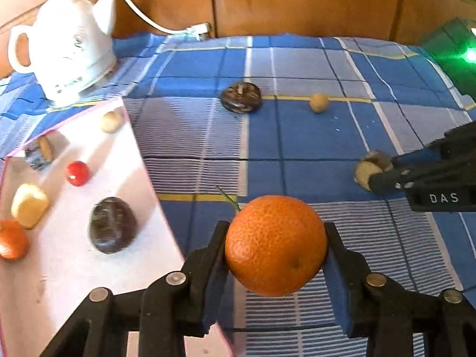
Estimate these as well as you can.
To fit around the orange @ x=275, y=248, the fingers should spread 4 cm.
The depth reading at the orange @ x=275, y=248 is 9 cm.
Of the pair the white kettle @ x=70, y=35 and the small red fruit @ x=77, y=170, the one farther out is the white kettle.
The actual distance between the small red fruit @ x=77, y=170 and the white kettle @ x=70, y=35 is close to 23 cm.
